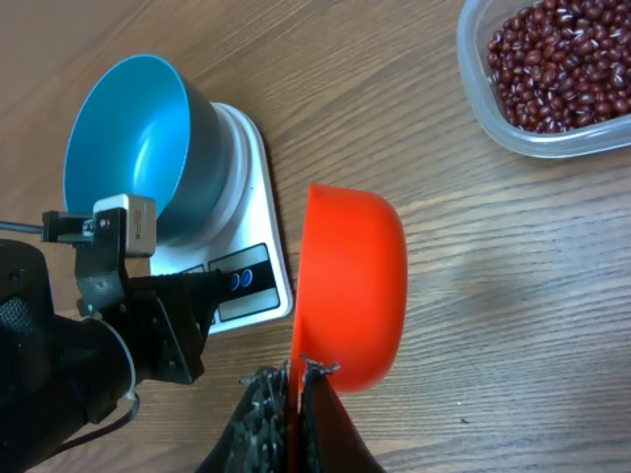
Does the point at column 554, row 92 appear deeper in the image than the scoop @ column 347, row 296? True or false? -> true
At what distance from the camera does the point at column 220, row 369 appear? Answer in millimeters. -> It's roughly 388 mm from the lens.
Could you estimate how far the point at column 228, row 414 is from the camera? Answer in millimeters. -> It's about 376 mm away.
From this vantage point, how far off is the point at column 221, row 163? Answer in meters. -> I'd estimate 0.344 m.
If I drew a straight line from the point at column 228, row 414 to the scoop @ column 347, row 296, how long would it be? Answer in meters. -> approx 0.323 m
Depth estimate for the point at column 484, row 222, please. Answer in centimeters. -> Around 29.1 cm.
